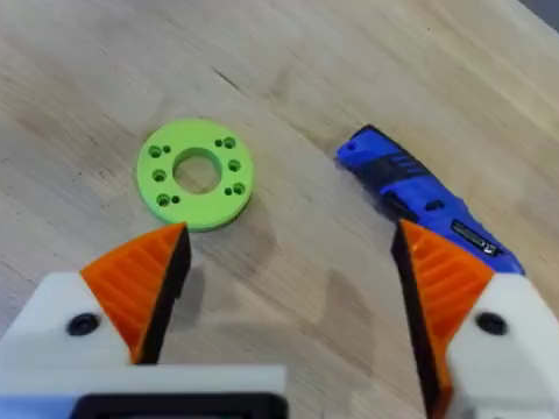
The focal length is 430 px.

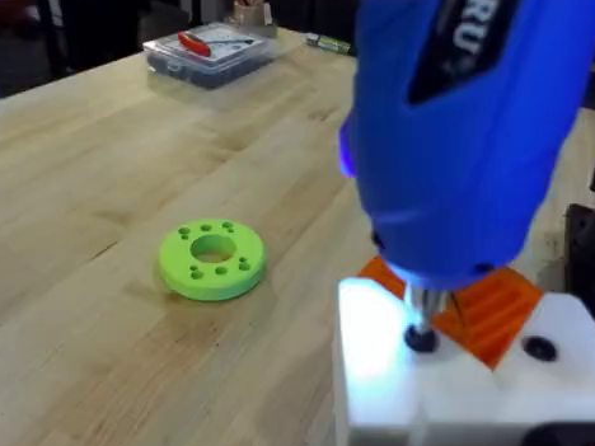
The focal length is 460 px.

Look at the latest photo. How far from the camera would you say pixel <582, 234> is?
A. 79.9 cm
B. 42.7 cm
B.

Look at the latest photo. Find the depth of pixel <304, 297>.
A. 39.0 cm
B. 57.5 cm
A.

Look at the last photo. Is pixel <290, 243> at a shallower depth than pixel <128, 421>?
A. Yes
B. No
B.

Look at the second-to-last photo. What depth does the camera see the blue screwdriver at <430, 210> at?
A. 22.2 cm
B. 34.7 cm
B.

